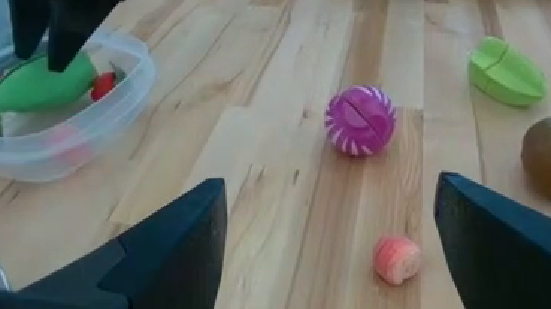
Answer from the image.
If one sentence says the striped ball is not left of centre and another says the striped ball is not right of centre, which sentence is correct, the first or the second?
(A) the first (B) the second
A
Would the striped ball sit on the right once the photo is rotated through 180 degrees?
(A) yes (B) no
B
